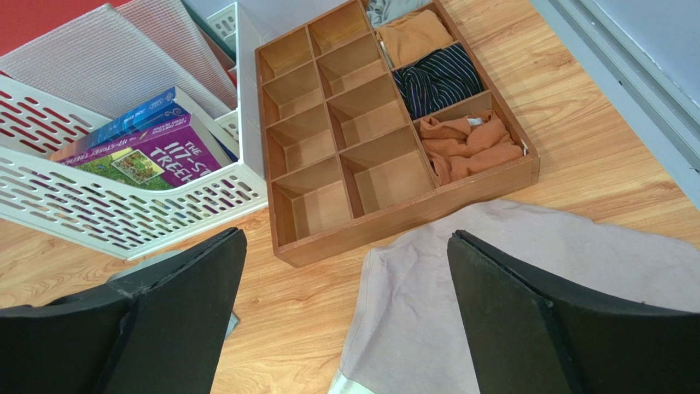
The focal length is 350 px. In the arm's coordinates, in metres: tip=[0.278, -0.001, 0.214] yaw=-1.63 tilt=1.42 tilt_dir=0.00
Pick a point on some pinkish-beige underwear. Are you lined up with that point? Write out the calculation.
Pinkish-beige underwear: at (410, 312)
Going straight down, the gripper lands at: (430, 322)
Gap right in the picture ~ -0.017 m
Gap up in the picture ~ 0.009 m
Picture right, in the arm's axes = (cos(yaw), sin(yaw)) = (cos(-1.63), sin(-1.63)) = (-0.059, -0.998)
Picture up, in the arm's axes = (-sin(yaw), cos(yaw)) = (0.998, -0.059)
Move = gap right * picture right + gap up * picture up = -0.017 * (-0.059, -0.998) + 0.009 * (0.998, -0.059) = (0.010, 0.016) m
Target = tip + move = (0.278, -0.001) + (0.010, 0.016) = (0.288, 0.015) m
Distance to move = sqrt(0.010**2 + 0.016**2) = 0.019 m
Lined up (within 0.02 m)? 0.019 < 0.02, so yes
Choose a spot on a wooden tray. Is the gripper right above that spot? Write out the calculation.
Wooden tray: at (410, 213)
Going straight down, the gripper lands at: (430, 322)
Gap right in the picture ~ -0.003 m
Gap up in the picture ~ 0.093 m
Picture right, in the arm's axes = (cos(yaw), sin(yaw)) = (cos(-1.63), sin(-1.63)) = (-0.059, -0.998)
Picture up, in the arm's axes = (-sin(yaw), cos(yaw)) = (0.998, -0.059)
Move = gap right * picture right + gap up * picture up = -0.003 * (-0.059, -0.998) + 0.093 * (0.998, -0.059) = (0.093, -0.002) m
Target = tip + move = (0.278, -0.001) + (0.093, -0.002) = (0.371, -0.003) m
Distance to move = sqrt(0.093**2 + (-0.002)**2) = 0.093 m
Lined up (within 0.02 m)? 0.093 >= 0.02, so no
